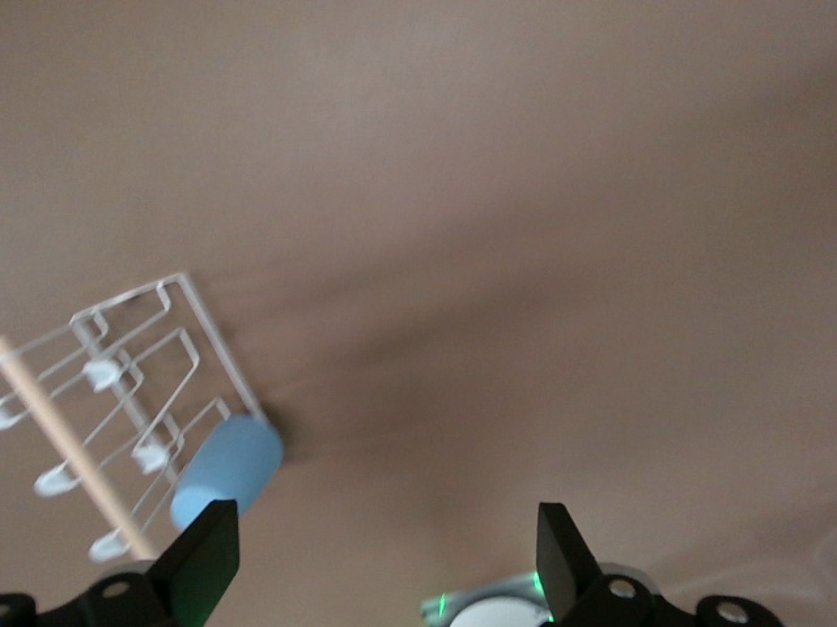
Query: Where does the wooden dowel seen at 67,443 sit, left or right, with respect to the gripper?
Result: left
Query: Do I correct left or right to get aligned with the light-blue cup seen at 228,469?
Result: Easy: left.
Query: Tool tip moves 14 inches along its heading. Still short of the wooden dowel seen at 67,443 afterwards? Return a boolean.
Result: False
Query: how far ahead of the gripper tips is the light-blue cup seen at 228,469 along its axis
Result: Estimated 300 millimeters.
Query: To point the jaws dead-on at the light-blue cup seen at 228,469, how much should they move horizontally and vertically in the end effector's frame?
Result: It's 172 millimeters left and 106 millimeters down.
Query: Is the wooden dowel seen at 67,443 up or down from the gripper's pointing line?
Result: The gripper should go down.
